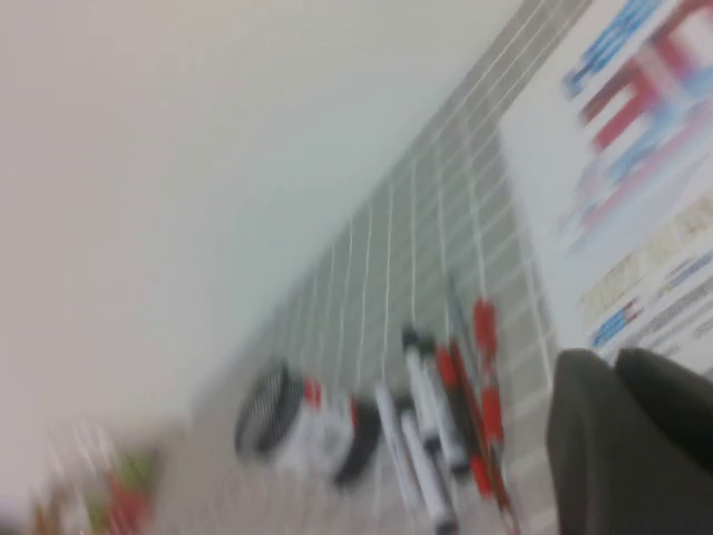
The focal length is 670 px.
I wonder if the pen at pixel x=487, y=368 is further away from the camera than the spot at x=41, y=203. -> nope
